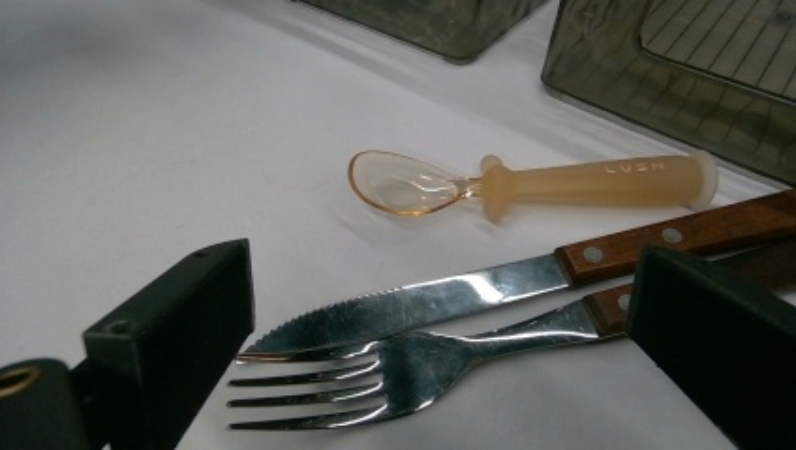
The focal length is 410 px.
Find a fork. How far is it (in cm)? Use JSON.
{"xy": [423, 360], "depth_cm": 12.0}
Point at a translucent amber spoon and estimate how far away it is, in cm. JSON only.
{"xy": [404, 186], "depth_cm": 16.4}
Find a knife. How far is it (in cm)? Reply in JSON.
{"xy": [733, 227], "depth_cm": 13.1}
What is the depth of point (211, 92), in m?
0.21
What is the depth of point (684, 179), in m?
0.14
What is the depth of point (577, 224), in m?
0.15
